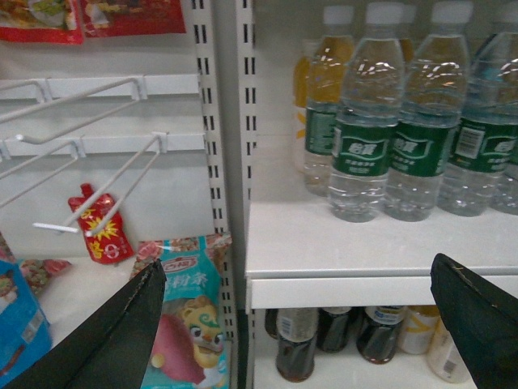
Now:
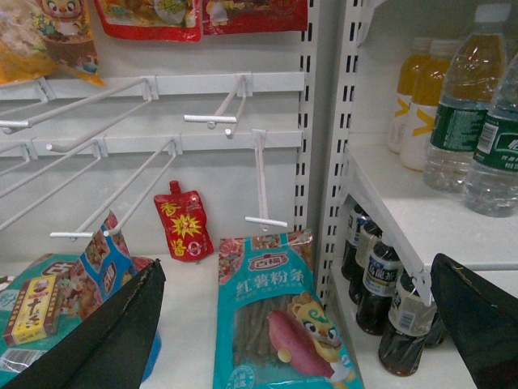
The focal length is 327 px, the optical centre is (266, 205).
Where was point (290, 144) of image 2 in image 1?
[193, 147]
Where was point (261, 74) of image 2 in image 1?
[154, 76]
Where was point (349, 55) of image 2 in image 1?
[246, 57]
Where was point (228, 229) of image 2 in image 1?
[149, 232]
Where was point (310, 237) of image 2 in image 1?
[229, 240]
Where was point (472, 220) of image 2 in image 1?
[329, 224]
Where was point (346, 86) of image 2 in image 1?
[247, 88]
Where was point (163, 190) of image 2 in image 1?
[75, 193]
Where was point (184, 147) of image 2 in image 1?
[86, 150]
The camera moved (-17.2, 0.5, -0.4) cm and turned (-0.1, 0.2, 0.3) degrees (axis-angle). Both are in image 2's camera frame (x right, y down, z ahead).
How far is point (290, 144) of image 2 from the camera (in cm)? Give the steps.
Match in image 1: (193, 147)
Lens distortion: small
Without the rotation = (193, 147) rotated by (0.1, -0.2, -0.3) degrees = (191, 147)
Disparity in x = 191 - 290 = -99 px
Pixels from centre = 191 - 266 = -75 px
Depth = (focal length * move right - pixels from centre * move ahead) / disparity = (327 * (-17.2) - (-75) * (-0.4)) / (-99) = (-5624.4 - 30) / (-99) = -5654.4 / (-99) = 57.1 cm
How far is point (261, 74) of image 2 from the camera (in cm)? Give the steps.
Match in image 1: (154, 76)
Lens distortion: small
Without the rotation = (154, 76) rotated by (0.1, -0.2, -0.3) degrees = (152, 76)
Disparity in x = 152 - 261 = -109 px
Pixels from centre = 152 - 266 = -114 px
Depth = (focal length * move right - pixels from centre * move ahead) / disparity = (327 * (-17.2) - (-114) * (-0.4)) / (-109) = (-5624.4 - 45.6) / (-109) = -5670 / (-109) = 52.0 cm
